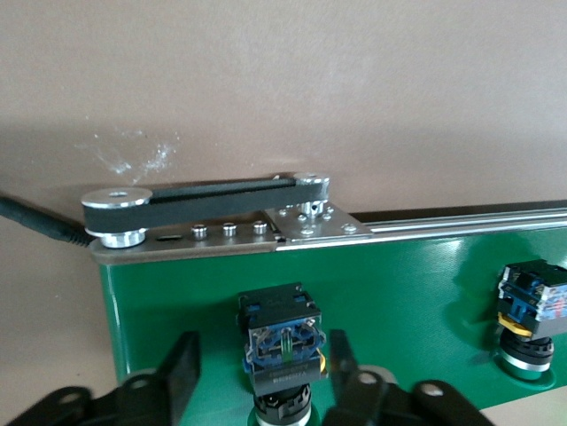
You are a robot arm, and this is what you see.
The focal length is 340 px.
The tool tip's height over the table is 8 cm.
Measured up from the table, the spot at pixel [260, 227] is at 6 cm.
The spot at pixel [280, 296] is 7 cm above the table.
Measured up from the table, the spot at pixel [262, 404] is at 8 cm.
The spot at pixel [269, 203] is 5 cm above the table.
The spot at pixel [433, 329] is 7 cm above the table.
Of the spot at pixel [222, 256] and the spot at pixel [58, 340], the spot at pixel [58, 340] is lower.
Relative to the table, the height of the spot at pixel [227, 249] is 7 cm.
